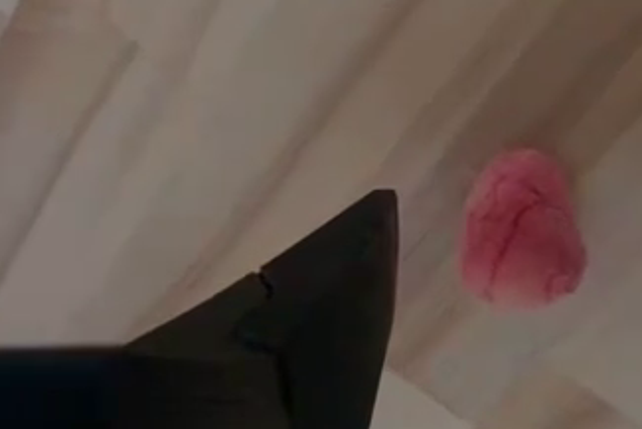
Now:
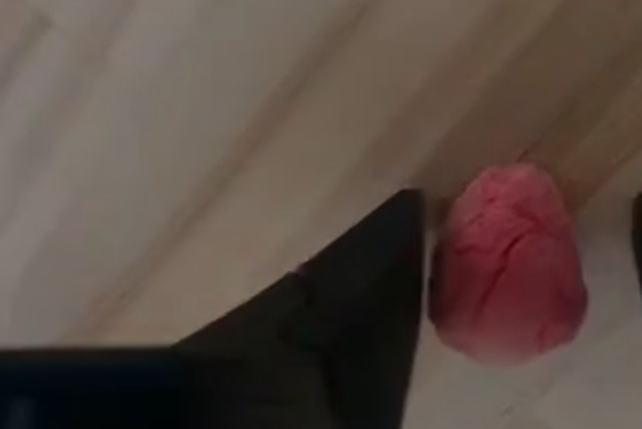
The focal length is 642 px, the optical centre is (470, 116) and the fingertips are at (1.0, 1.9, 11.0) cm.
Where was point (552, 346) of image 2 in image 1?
[558, 296]
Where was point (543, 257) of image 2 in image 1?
[547, 224]
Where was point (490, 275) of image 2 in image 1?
[503, 239]
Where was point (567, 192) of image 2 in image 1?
[569, 167]
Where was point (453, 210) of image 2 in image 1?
[474, 185]
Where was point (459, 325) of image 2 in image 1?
[480, 280]
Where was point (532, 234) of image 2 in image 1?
[537, 205]
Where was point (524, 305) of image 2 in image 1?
[533, 263]
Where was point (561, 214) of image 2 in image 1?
[562, 189]
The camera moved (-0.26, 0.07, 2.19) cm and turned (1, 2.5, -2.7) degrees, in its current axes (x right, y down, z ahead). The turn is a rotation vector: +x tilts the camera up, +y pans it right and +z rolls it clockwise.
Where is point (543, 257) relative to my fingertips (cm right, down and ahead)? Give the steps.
In image 1: (547, 224)
Lens distortion: small
With the camera's turn undone = (547, 224) rotated by (-1, -2.5, 2.7) degrees = (513, 238)
Disparity in x = 513 − 543 = -30 px
Pixels from centre = 513 − 470 = 43 px
Depth = (focal length × move right − pixels from centre × move ahead) ÷ disparity = (642 × (-0.26) − 43 × 2.19) ÷ (-30) = (-166.92 − 94.17) ÷ (-30) = -261.09 ÷ (-30) = 8.7 cm
Right of the camera = (x − centre x) × depth ÷ focal length = (543 − 470) × 8.7 ÷ 642 = 1.0 cm
Down from the camera = (y − centre y) × depth ÷ focal length = (257 − 116) × 8.7 ÷ 642 = 1.9 cm
Offset = (right, down, depth) − fingertips = (1.0, 1.9, 8.7) − (1.0, 1.9, 11.0) = (0.0, 0.0, -2.3) cm
Would the fingertips close on that exact spot? yes
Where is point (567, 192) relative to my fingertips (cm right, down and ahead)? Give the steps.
In image 1: (569, 167)
Lens distortion: small
With the camera's turn undone = (569, 167) rotated by (-1, -2.5, 2.7) degrees = (538, 182)
Disparity in x = 538 − 567 = -29 px
Pixels from centre = 538 − 470 = 68 px
Depth = (focal length × move right − pixels from centre × move ahead) ÷ disparity = (642 × (-0.26) − 68 × 2.19) ÷ (-29) = (-166.92 − 148.92) ÷ (-29) = -315.84 ÷ (-29) = 10.9 cm
Right of the camera = (x − centre x) × depth ÷ focal length = (567 − 470) × 10.9 ÷ 642 = 1.6 cm
Down from the camera = (y − centre y) × depth ÷ focal length = (192 − 116) × 10.9 ÷ 642 = 1.3 cm
Offset = (right, down, depth) − fingertips = (1.6, 1.3, 10.9) − (1.0, 1.9, 11.0) = (0.6, -0.6, -0.1) cm
Would the fingertips close on that exact spot? yes
